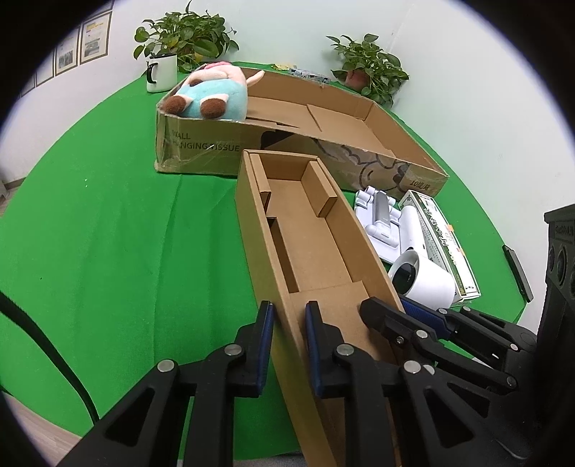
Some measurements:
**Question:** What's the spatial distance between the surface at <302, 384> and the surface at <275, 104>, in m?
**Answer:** roughly 0.498 meters

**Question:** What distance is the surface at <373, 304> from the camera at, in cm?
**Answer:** About 13.7 centimeters.

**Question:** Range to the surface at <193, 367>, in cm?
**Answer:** The surface at <193, 367> sits about 6.9 centimeters away.

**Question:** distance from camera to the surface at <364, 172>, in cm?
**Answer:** Somewhere near 25.7 centimeters.

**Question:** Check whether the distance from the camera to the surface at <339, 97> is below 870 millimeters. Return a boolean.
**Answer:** true

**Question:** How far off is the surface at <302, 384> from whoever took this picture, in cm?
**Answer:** The surface at <302, 384> sits about 9.7 centimeters away.

